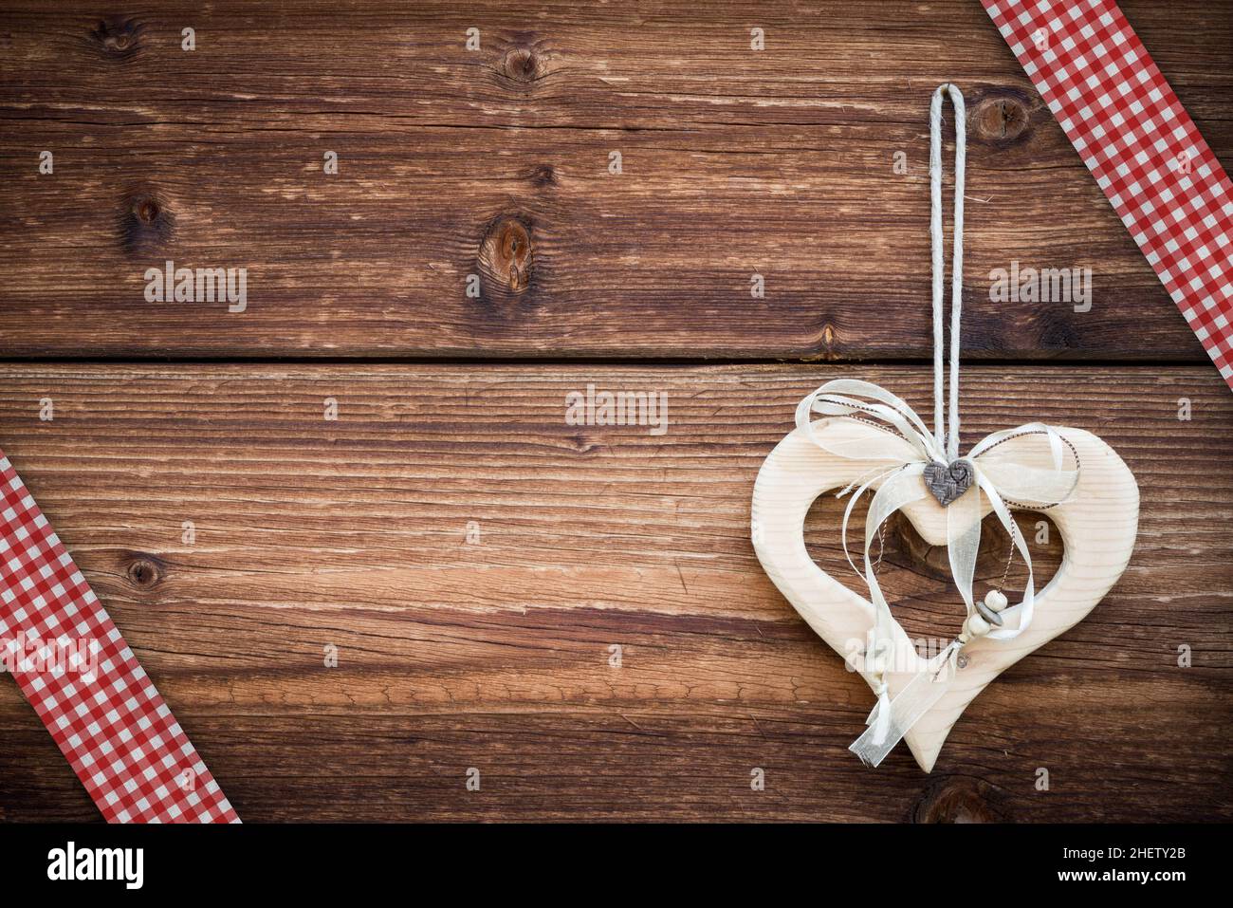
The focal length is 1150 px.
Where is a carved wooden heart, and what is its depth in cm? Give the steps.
Pixel: (852, 615)
Edge pixels: (756, 545), (1126, 563)
Size in the image = √((1126 - 756)² + (563 - 545)²) = 370 px
Physical size ≈ 11.5 cm
Distance = focal length · physical size / size in the image = 1150 · 11.5 / 370 = 35.7 cm
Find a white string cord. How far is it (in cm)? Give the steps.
Pixel: (954, 264)
Edge pixels: (947, 83), (950, 456)
Size in the image = √((950 - 947)² + (456 - 83)²) = 373 px
Physical size ≈ 12.0 cm
Distance = focal length · physical size / size in the image = 1150 · 12.0 / 373 = 37.0 cm
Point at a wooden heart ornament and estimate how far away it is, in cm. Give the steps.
Pixel: (940, 513)
Edge pixels: (929, 770), (945, 84)
Size in the image = √((945 - 929)² + (770 - 84)²) = 686 px
Physical size ≈ 21.3 cm
Distance = focal length · physical size / size in the image = 1150 · 21.3 / 686 = 35.7 cm
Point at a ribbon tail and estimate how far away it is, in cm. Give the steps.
Pixel: (904, 710)
Edge pixels: (858, 756), (958, 646)
Size in the image = √((958 - 858)² + (756 - 646)²) = 149 px
Physical size ≈ 4.6 cm
Distance = focal length · physical size / size in the image = 1150 · 4.6 / 149 = 35.5 cm
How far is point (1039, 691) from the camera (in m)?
0.371
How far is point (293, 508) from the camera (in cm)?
37.5
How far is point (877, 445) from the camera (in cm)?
35.9
